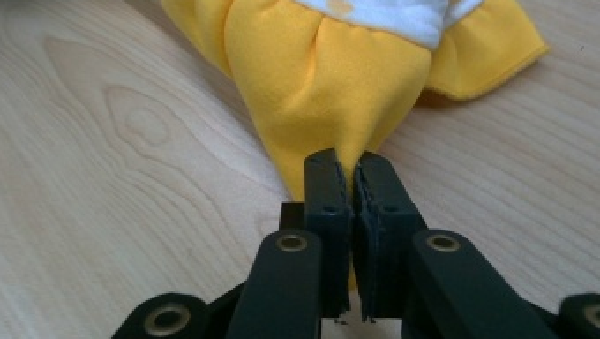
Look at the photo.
**Question:** hey which is further back, point (210, 36) or point (16, 22)
Reply in plain English.
**Answer:** Between point (16, 22) and point (210, 36), the one that lies farther from the camera is point (16, 22).

**Question:** What's the distance to point (149, 135) from the camera position? Reply in plain English.
**Answer:** Looking through the camera, point (149, 135) is about 15.6 cm away.

**Question:** Work out whether point (553, 292) or point (516, 143) is the more distant one. Reply in plain English.
**Answer:** In this photo, of point (553, 292) and point (516, 143), the more distant one is point (516, 143).

**Question:** Range to point (126, 269)? Reply in plain English.
**Answer:** The camera sees point (126, 269) at a depth of 13.2 cm.

